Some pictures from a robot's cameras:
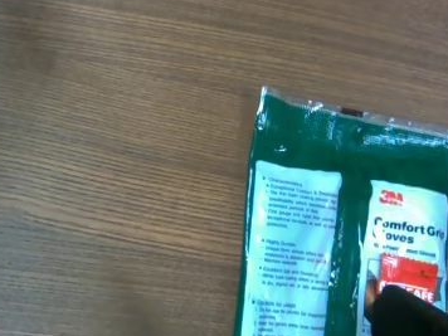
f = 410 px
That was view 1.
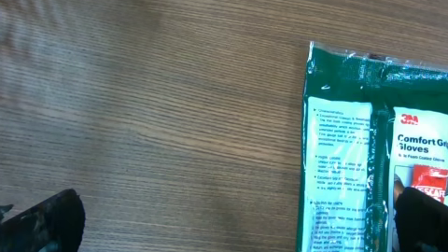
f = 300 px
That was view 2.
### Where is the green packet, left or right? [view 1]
right

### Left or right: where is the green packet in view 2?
right

